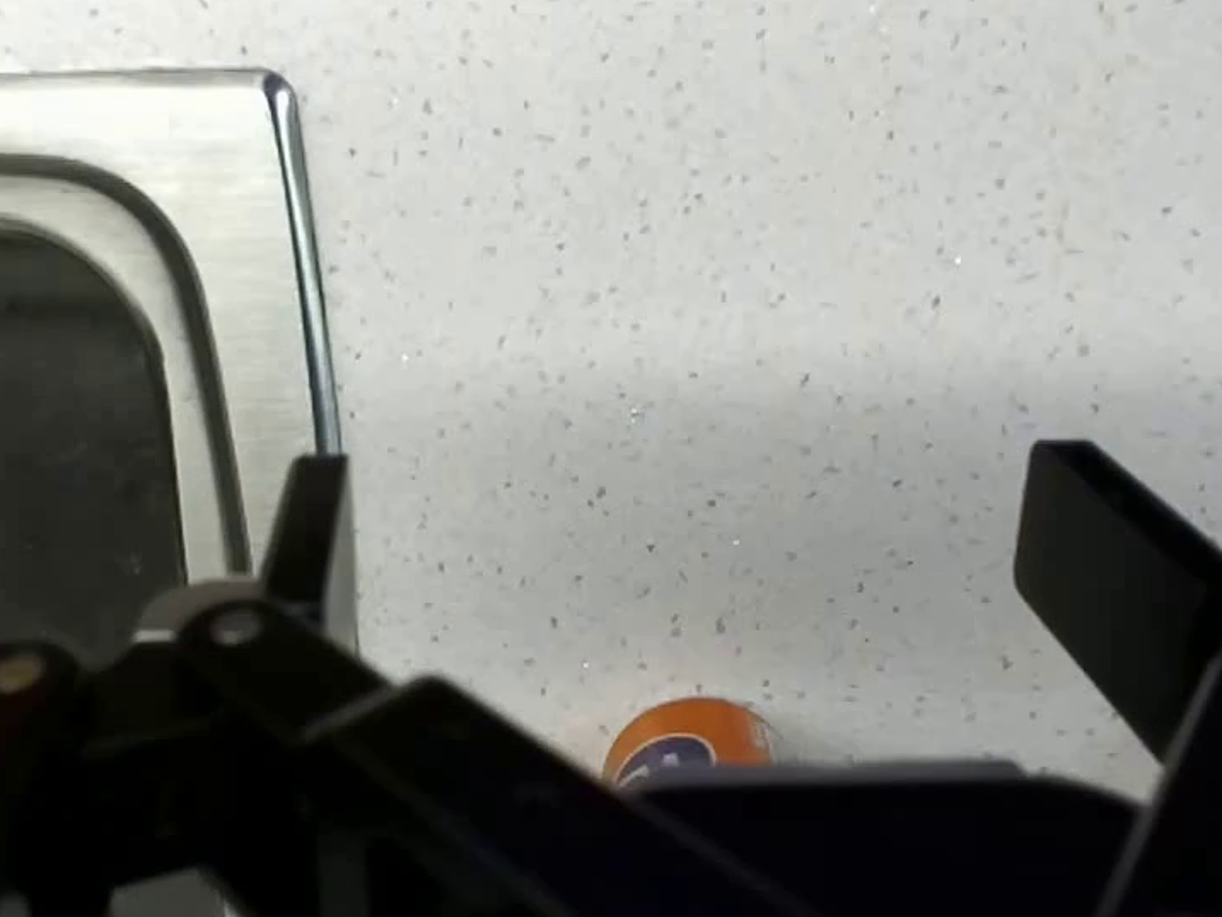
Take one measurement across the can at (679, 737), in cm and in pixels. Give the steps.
Real size ≈ 4.8 cm
Endpoints: (608, 747), (768, 725)
Apparent size = sqrt((768 - 608)^2 + (747 - 725)^2) = 162 px
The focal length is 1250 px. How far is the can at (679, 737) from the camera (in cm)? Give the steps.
Distance from the camera = focal length * real size / apparent size = 1250 * 4.8 / 162 = 37.0 cm
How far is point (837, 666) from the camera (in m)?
0.37
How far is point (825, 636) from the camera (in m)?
0.36
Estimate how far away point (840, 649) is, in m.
0.37
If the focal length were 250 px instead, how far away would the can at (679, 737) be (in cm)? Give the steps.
Distance from the camera = focal length * real size / apparent size = 250 * 4.8 / 162 = 7.4 cm
